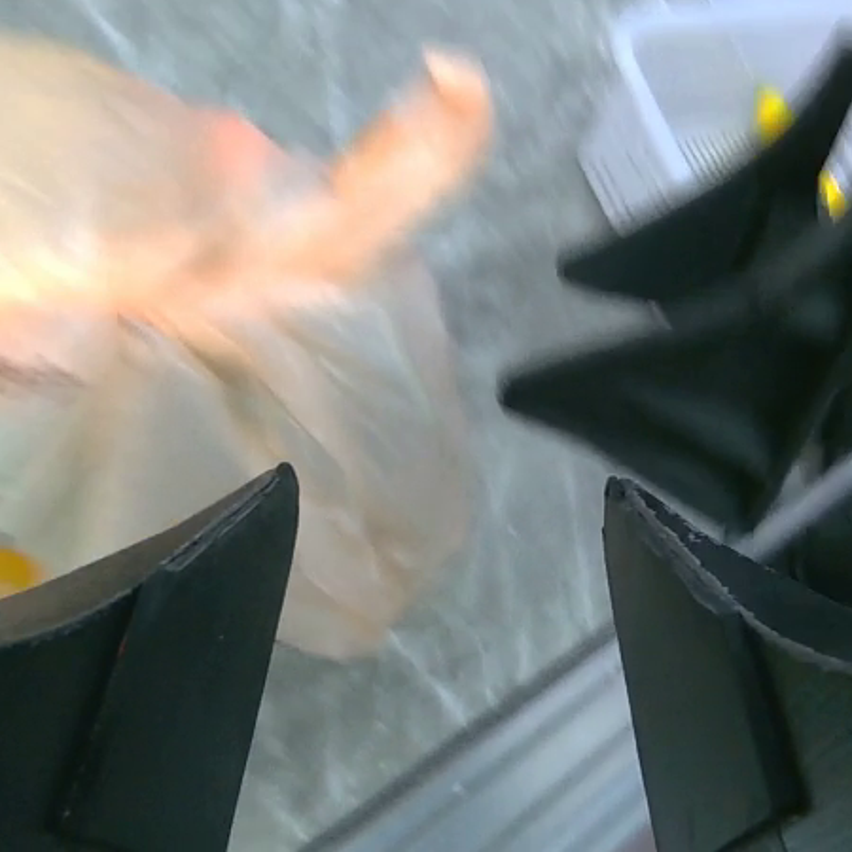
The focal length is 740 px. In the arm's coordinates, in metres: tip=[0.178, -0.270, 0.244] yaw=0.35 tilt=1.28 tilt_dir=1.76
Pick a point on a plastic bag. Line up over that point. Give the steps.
Plastic bag: pixel (142, 307)
Going straight down, the gripper lands at: (229, 592)
Offset right in the image ≈ -0.060 m
Offset up in the image ≈ 0.070 m
Image right, in the arm's axes = (cos(yaw), sin(yaw)) = (cos(0.35), sin(0.35)) = (0.939, 0.343)
Image up, in the arm's axes = (-sin(yaw), cos(yaw)) = (-0.343, 0.939)
Move = offset right * image right + offset up * image up = -0.060 * (0.939, 0.343) + 0.070 * (-0.343, 0.939) = (-0.080, 0.045) m
Goal = tip + move = (0.178, -0.270) + (-0.080, 0.045) = (0.098, -0.225) m
Distance to move = sqrt((-0.080)^2 + 0.045^2) = 0.092 m
Lined up already (within 0.02 m)? 0.092 >= 0.02, so no
